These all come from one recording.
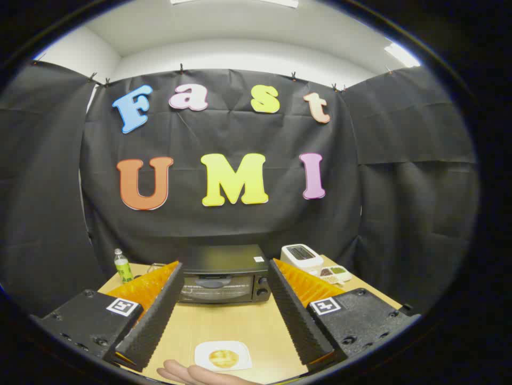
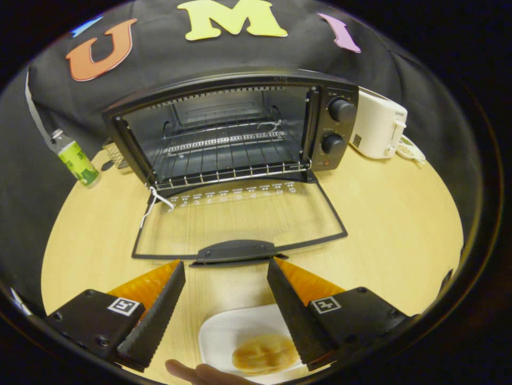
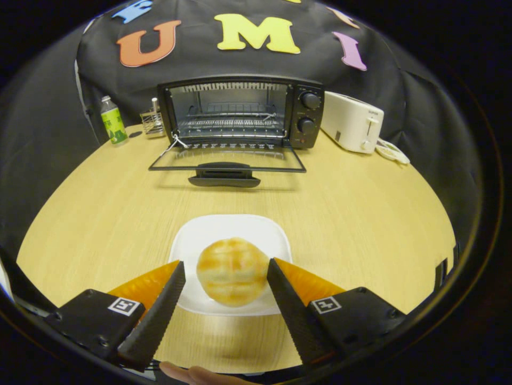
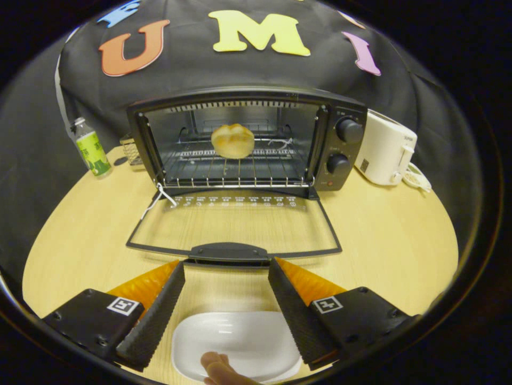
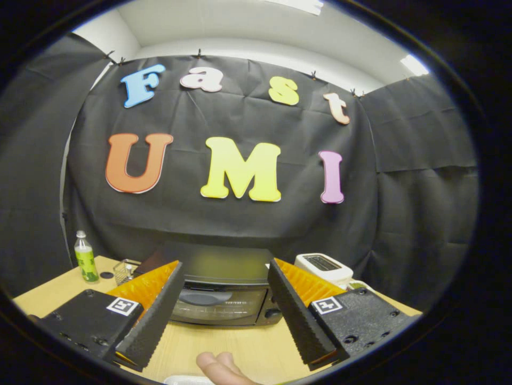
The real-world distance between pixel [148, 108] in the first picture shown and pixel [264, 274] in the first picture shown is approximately 1162 mm.
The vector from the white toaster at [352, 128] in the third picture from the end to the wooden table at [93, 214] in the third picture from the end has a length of 608 mm.
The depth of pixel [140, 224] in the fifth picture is 576 mm.
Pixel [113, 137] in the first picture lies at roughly 730 mm from the camera.
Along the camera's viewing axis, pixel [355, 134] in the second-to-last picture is 198 mm out.
